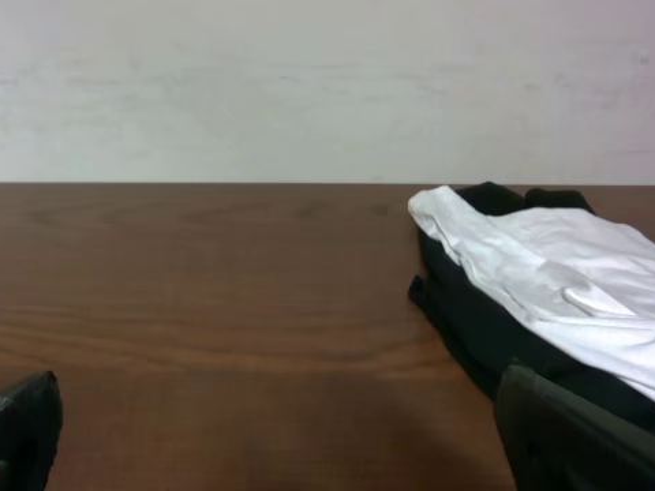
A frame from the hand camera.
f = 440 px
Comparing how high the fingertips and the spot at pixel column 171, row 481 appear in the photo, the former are higher.
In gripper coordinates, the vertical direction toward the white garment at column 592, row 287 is down.
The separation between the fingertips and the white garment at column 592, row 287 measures 35 centimetres.
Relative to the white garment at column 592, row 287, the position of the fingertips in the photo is lower.
